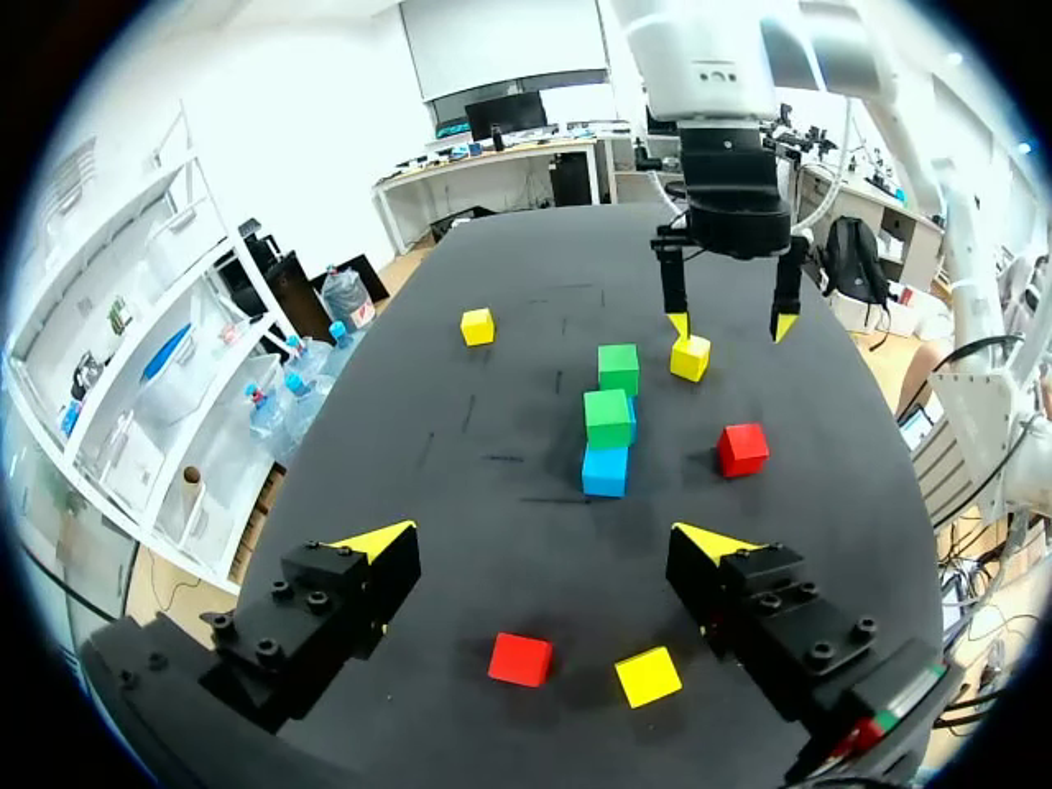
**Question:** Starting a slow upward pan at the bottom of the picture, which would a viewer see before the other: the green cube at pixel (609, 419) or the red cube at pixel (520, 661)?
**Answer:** the red cube

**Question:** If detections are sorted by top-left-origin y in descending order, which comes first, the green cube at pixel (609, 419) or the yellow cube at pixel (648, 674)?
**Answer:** the yellow cube

